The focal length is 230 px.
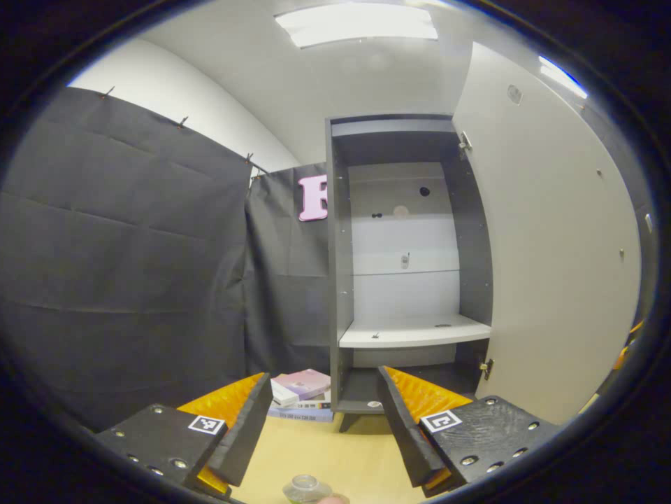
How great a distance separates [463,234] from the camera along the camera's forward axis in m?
0.662

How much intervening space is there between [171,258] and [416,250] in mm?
1035

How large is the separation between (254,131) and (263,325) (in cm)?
247.3

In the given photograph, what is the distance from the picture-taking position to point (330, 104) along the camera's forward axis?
2109mm

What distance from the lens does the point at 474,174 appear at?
19.03 inches

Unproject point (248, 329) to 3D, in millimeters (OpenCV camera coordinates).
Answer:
(-477, 489, 1108)

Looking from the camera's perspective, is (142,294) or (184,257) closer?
(142,294)

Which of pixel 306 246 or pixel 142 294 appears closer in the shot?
pixel 142 294

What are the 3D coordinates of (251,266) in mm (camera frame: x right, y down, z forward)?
(-474, 92, 1206)

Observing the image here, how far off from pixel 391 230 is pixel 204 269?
90.4cm

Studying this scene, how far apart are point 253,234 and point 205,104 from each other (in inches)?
68.45

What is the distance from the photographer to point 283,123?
2.476 metres

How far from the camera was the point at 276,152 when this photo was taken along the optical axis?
2.685 meters

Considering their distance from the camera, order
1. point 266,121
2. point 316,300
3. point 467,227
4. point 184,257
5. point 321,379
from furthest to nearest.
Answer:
point 266,121 → point 316,300 → point 184,257 → point 321,379 → point 467,227

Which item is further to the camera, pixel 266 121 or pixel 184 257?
pixel 266 121

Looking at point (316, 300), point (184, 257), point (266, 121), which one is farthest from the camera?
point (266, 121)

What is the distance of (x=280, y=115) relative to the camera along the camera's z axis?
2317 millimetres

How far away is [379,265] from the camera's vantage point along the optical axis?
774mm

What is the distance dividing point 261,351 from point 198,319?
1.319 ft

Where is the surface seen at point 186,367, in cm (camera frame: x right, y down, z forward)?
(-68.9, 62.2, 75.2)

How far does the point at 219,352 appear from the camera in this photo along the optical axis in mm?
937

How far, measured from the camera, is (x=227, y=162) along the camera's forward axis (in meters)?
1.244

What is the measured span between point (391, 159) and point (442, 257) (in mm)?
458
